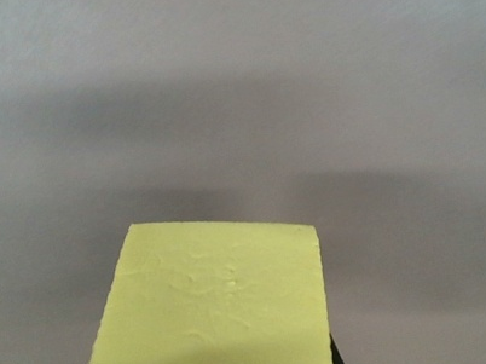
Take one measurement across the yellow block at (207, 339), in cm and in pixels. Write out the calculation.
Actual span ≈ 5.8 cm
Edge pixels: (97, 339), (328, 339)
Span in the image = 328 − 97 = 231 px
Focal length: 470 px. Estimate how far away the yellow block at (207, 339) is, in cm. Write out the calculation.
Distance = focal length × actual span ÷ span in the image = 470 × 5.8 ÷ 231 = 11.8 cm
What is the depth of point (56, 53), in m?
0.244
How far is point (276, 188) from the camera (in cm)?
24.8
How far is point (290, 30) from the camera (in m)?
0.225
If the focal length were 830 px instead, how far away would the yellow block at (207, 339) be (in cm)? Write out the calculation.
Distance = focal length × actual span ÷ span in the image = 830 × 5.8 ÷ 231 = 20.8 cm
